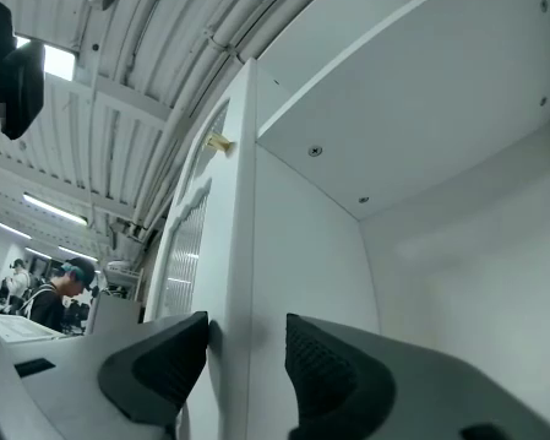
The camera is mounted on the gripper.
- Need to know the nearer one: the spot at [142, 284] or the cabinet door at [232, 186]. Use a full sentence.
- Comparing how far the spot at [142, 284] and the cabinet door at [232, 186] are from the camera, the nearer is the cabinet door at [232, 186].
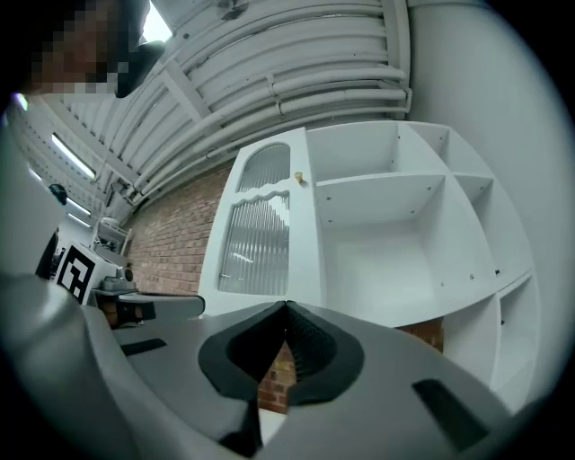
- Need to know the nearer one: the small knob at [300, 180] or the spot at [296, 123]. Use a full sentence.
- Comparing how far the small knob at [300, 180] and the spot at [296, 123] are from the camera, the nearer is the small knob at [300, 180].
